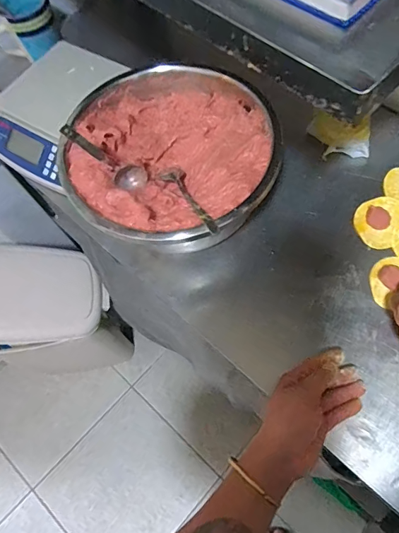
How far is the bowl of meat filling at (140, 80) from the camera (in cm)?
56.8
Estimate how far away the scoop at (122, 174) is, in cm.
49.5
